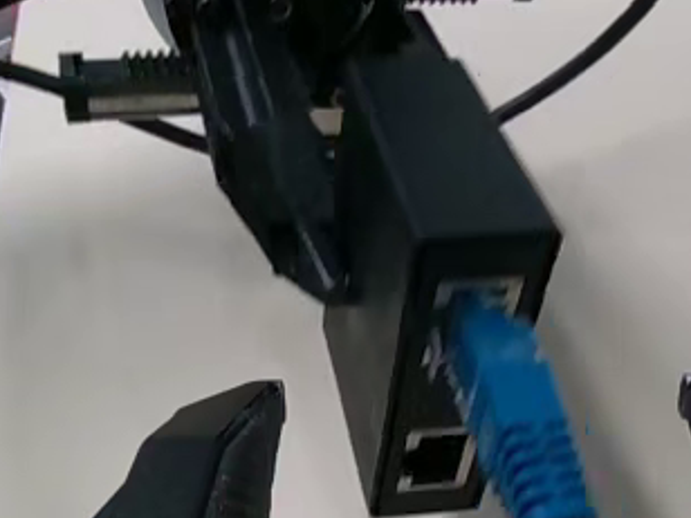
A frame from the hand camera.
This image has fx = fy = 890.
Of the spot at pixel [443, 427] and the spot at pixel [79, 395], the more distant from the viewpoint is the spot at pixel [79, 395].
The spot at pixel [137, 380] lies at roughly 27 cm from the camera.
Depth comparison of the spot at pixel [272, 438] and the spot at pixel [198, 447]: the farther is the spot at pixel [272, 438].
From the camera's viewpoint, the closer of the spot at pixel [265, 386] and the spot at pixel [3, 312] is the spot at pixel [265, 386].
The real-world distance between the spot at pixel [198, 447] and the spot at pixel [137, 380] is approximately 19 cm.
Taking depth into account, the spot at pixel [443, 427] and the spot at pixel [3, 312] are 22 cm apart.
